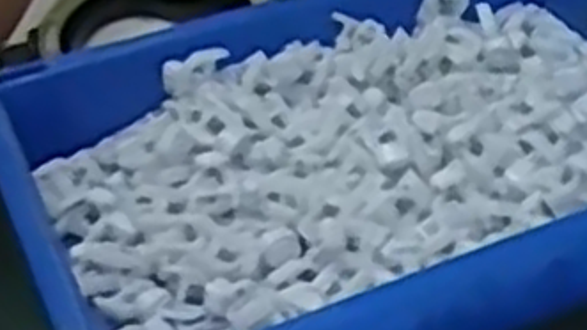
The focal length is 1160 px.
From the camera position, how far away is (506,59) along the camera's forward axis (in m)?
0.53

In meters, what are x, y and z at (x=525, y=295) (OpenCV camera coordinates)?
(0.091, 0.051, 0.448)

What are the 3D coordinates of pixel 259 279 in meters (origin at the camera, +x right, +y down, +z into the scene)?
(-0.013, 0.045, 0.458)

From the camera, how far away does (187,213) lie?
490 millimetres

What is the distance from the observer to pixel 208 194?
1.616 ft

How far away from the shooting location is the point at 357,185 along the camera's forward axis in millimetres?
484

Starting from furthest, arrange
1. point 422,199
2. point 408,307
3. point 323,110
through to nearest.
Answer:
point 323,110
point 422,199
point 408,307

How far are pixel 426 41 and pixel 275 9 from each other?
72mm

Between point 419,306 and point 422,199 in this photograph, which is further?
point 422,199

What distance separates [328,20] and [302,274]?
14.8 centimetres

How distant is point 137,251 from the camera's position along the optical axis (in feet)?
1.59

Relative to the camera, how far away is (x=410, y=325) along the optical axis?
0.43 m

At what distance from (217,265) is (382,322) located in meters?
0.08

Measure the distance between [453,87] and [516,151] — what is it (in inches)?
2.03

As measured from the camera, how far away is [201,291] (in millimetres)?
457

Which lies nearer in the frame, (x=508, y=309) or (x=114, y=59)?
(x=508, y=309)

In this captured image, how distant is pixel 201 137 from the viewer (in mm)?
507

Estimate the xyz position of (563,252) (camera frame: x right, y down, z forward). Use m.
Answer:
(0.103, 0.033, 0.438)

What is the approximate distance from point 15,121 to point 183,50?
8.1 centimetres

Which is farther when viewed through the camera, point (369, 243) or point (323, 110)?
point (323, 110)

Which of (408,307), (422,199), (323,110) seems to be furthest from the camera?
(323,110)

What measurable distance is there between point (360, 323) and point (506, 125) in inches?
5.09

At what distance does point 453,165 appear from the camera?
48.1 cm
